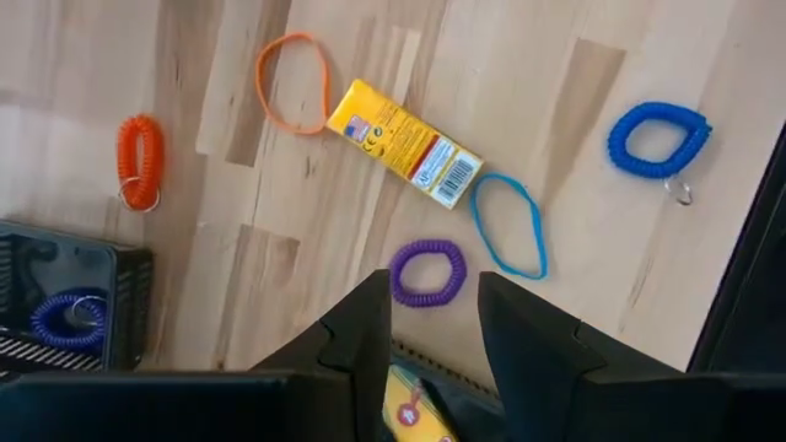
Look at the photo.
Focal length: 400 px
<question>Would at least one of these be false in the camera view: 'the orange coil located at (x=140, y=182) is left of the gripper', 'the gripper is right of the orange coil'?</question>
<answer>No.</answer>
<question>Does a tool sliding straight from the orange coil to the yellow packet located at (x=394, y=136) move toward the image's left edge?</question>
<answer>No.</answer>
<question>To push the black basket located at (x=53, y=262) aside, should the gripper travel along the left or right part of the frame?</question>
<answer>Left.</answer>
